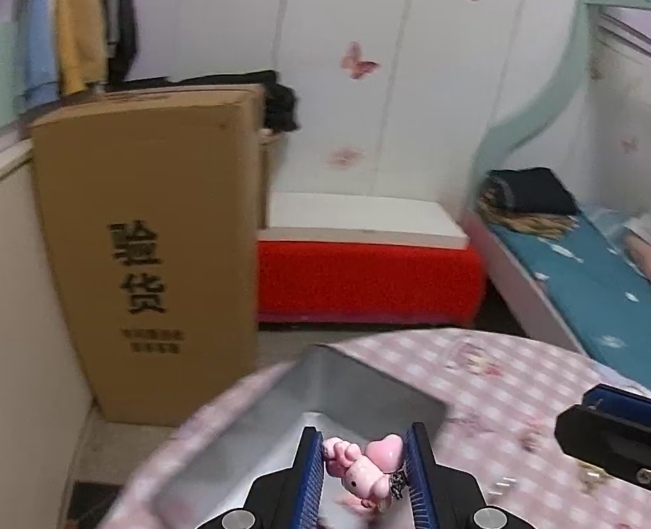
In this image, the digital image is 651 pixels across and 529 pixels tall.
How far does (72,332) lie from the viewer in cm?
88.6

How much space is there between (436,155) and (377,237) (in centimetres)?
45.9

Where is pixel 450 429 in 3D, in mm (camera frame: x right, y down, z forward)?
(92, 120, 283)

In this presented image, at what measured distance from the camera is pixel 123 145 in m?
0.69

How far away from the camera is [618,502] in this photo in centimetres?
22.1

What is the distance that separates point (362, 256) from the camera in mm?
1271

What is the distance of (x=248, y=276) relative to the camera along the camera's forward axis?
2.967 feet

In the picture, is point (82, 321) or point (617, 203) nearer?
point (82, 321)

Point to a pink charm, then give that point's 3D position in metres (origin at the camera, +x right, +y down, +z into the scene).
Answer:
(365,470), at (0.011, 0.057, 0.108)

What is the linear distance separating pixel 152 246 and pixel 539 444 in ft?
2.49

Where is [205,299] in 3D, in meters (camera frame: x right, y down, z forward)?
(-0.259, 0.069, 0.882)

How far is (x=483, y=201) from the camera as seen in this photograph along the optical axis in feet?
4.80

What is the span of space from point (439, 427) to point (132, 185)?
2.337 ft

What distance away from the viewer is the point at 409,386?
0.23 metres

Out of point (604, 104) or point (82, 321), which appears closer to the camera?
point (82, 321)

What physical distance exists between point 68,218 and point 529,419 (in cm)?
85.6

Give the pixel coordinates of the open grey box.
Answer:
(300,426)

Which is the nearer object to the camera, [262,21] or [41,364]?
[41,364]

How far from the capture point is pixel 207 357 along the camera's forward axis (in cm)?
96.0
